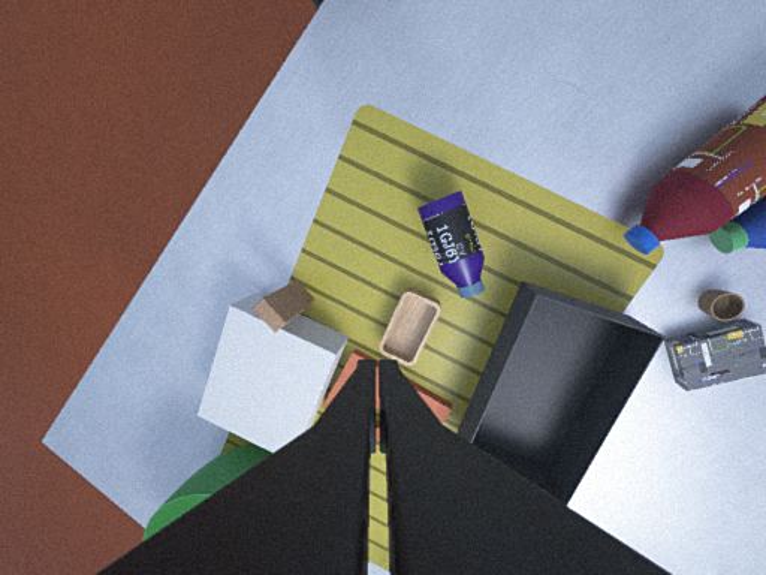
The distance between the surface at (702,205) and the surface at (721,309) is 15.3 cm.
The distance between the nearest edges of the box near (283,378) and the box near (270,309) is 1.2 cm.
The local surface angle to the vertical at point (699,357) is 90 degrees.
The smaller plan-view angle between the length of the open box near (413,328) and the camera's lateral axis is 67 degrees.
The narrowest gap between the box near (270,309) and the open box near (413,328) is 10.4 cm.
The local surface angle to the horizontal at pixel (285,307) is 89 degrees.
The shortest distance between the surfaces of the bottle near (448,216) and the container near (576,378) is 4.2 cm.
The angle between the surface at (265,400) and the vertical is 90 degrees.
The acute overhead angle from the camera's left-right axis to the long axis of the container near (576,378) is 73 degrees.
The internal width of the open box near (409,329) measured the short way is 4.2 cm.
